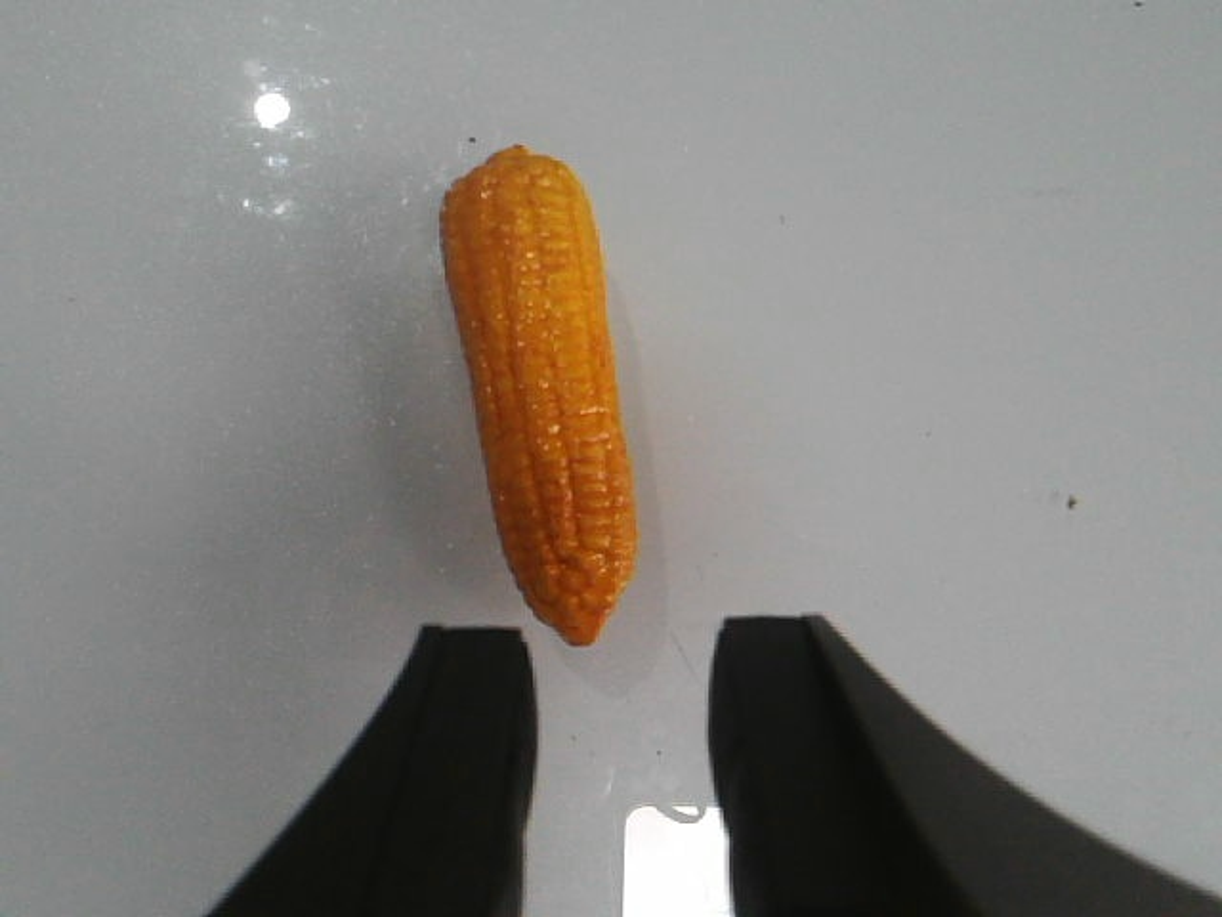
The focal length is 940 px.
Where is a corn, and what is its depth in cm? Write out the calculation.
Pixel: (520, 237)
Edge pixels: (504, 150), (586, 641)
Span in the image = √((586 - 504)² + (641 - 150)²) = 498 px
Physical span ≈ 13.6 cm
Depth = focal length · physical span / span in the image = 940 · 13.6 / 498 = 25.7 cm
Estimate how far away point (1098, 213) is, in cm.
30.7
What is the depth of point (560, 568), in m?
0.246
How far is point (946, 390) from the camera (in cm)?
29.3
